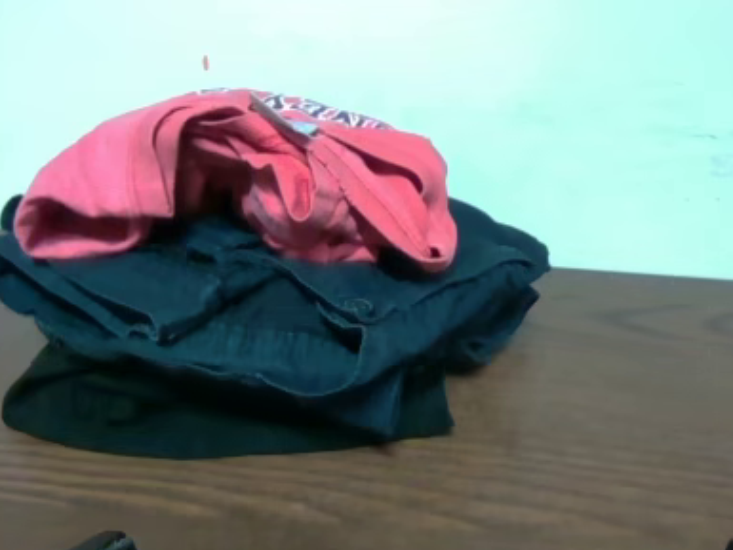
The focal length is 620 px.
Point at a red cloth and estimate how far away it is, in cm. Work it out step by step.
Location: (330, 179)
Endpoints: (40, 171), (444, 182)
Size in pixels = sqrt((444 - 40)**2 + (182 - 171)**2) = 404 px
Real size ~ 21.1 cm
Distance = focal length * real size / size in pixels = 620 * 21.1 / 404 = 32.4 cm
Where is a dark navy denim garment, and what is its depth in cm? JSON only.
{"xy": [237, 314], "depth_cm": 31.1}
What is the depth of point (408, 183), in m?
0.34
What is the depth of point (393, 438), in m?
0.37
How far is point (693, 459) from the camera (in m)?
0.39
